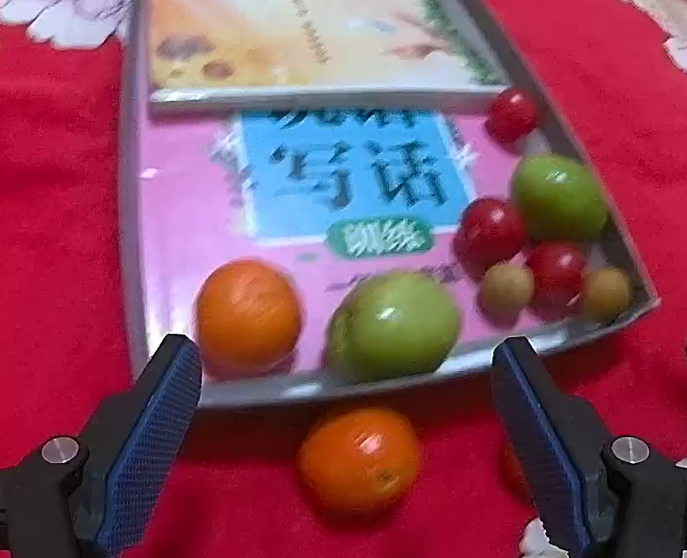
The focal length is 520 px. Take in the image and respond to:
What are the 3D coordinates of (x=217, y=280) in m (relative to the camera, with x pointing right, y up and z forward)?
(-0.042, -0.001, 0.171)

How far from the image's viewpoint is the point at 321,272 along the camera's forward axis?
0.706 ft

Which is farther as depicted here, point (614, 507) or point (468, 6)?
point (468, 6)

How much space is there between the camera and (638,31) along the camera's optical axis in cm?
39.2

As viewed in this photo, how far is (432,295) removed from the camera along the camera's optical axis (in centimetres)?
18.3

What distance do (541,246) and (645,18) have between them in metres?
0.369

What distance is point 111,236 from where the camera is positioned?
0.200m

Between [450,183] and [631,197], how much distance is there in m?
0.133

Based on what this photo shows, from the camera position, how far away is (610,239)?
0.242 m

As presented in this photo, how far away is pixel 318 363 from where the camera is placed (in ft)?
0.643

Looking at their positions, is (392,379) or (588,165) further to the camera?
(588,165)

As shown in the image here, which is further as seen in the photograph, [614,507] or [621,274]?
[621,274]

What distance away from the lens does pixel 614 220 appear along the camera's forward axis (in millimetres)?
238

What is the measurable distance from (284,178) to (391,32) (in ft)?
0.443

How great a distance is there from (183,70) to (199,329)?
13.8cm

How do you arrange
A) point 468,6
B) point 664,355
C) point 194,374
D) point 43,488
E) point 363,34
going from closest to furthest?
1. point 43,488
2. point 194,374
3. point 664,355
4. point 363,34
5. point 468,6

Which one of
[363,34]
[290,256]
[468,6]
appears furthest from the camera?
[468,6]

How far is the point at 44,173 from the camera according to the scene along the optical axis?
7.94 inches

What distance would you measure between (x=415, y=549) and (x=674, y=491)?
13.4cm

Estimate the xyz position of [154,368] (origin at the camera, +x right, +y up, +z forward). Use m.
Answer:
(-0.038, -0.019, 0.102)

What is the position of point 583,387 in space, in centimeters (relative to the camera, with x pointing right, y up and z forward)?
(11.2, -5.4, 22.6)

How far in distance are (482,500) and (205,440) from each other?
0.360ft

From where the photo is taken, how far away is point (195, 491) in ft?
0.545
